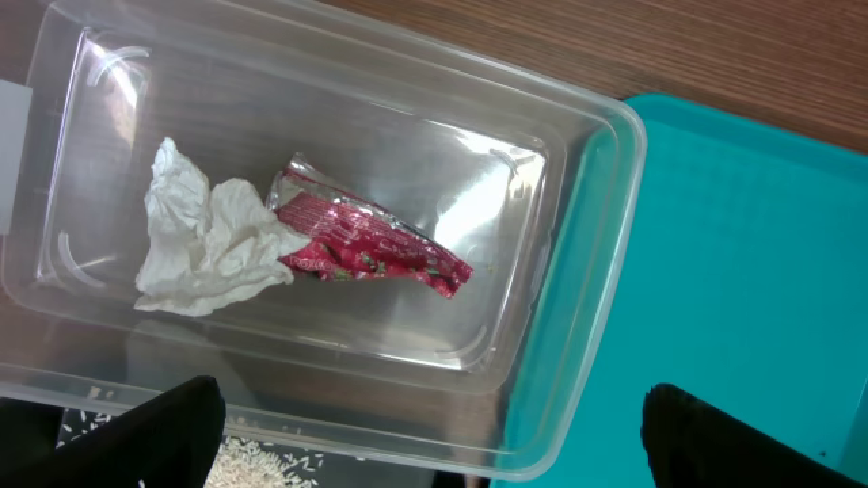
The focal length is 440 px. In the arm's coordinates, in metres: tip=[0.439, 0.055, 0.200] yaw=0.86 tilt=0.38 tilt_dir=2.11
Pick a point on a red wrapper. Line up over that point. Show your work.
Red wrapper: at (366, 246)
Going straight down, the gripper lands at: (397, 275)
Offset right in the picture ≈ -0.018 m
Offset up in the picture ≈ 0.018 m
Picture right, in the arm's axes = (cos(yaw), sin(yaw)) = (cos(0.86), sin(0.86)) = (0.652, 0.758)
Picture up, in the arm's axes = (-sin(yaw), cos(yaw)) = (-0.758, 0.652)
Move = offset right · picture right + offset up · picture up = -0.018 · (0.652, 0.758) + 0.018 · (-0.758, 0.652) = (-0.025, -0.002) m
Target = tip + move = (0.439, 0.055) + (-0.025, -0.002) = (0.414, 0.053) m
Distance to move = √((-0.025)² + (-0.002)²) = 0.025 m
Lined up already (within 0.02 m)? 0.025 ≥ 0.02, so no
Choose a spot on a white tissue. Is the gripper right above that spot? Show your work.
White tissue: at (221, 239)
Going straight down, the gripper lands at: (397, 275)
Offset right in the picture ≈ -0.096 m
Offset up in the picture ≈ 0.023 m
Picture right, in the arm's axes = (cos(yaw), sin(yaw)) = (cos(0.86), sin(0.86)) = (0.652, 0.758)
Picture up, in the arm's axes = (-sin(yaw), cos(yaw)) = (-0.758, 0.652)
Move = offset right · picture right + offset up · picture up = -0.096 · (0.652, 0.758) + 0.023 · (-0.758, 0.652) = (-0.080, -0.058) m
Target = tip + move = (0.439, 0.055) + (-0.080, -0.058) = (0.359, -0.003) m
Distance to move = √((-0.080)² + (-0.058)²) = 0.099 m
Lined up (within 0.02 m)? 0.099 ≥ 0.02, so no
